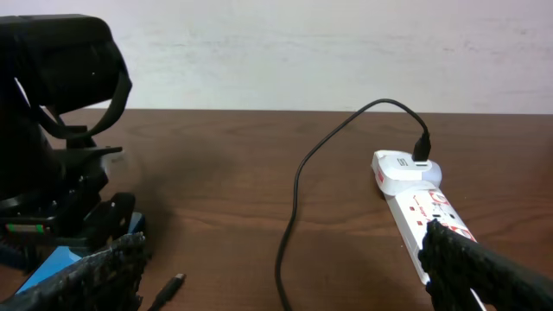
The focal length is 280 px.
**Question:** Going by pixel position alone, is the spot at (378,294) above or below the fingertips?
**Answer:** In the 2D image, the spot at (378,294) is below the fingertips.

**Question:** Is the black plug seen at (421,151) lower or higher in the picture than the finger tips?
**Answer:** The black plug seen at (421,151) is higher in the picture.

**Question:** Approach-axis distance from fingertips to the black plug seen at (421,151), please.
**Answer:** 22.0 centimetres ahead.

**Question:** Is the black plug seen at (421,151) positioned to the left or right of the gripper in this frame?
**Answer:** For the black plug seen at (421,151), it's right.

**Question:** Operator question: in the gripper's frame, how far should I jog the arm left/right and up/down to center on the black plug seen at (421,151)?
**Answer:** Shift 16.6 centimetres to the right and 5.8 centimetres down.

